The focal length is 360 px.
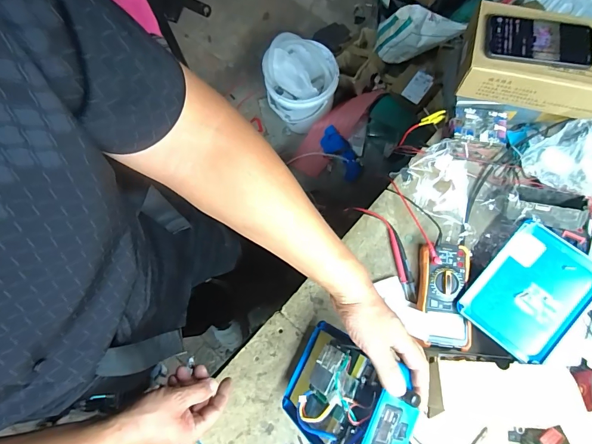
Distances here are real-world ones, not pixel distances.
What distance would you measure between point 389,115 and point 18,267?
1.327m

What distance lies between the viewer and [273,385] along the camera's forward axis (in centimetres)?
60.4

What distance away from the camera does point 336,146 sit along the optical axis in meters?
1.401

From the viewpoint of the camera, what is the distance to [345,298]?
0.408 m

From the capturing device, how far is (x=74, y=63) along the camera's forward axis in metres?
0.209

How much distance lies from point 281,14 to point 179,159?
1620 millimetres

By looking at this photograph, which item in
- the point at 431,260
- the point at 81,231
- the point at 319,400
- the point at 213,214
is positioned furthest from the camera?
the point at 431,260

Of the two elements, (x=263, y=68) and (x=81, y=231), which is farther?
(x=263, y=68)

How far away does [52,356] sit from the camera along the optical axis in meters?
0.285

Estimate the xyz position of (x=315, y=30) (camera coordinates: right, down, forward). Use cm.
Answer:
(9.0, -86.1, 161.9)

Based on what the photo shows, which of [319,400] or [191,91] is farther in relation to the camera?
[319,400]

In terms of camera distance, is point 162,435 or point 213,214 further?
point 162,435

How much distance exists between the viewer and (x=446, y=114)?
26.03 inches

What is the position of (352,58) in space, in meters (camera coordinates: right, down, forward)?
(0.235, -0.674, 1.475)

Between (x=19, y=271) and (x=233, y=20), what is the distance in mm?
1746

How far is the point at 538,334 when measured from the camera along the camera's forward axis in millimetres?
532

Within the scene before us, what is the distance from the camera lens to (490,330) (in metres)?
0.548

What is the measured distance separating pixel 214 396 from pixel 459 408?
0.414m

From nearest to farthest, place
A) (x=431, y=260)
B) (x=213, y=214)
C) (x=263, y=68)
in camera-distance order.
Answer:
(x=213, y=214) → (x=431, y=260) → (x=263, y=68)

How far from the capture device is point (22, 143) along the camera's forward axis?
207 mm

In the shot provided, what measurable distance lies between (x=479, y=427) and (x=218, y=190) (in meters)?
0.590

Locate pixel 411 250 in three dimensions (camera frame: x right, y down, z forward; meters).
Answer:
(0.211, 0.053, 0.644)

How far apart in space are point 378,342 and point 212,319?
0.965m
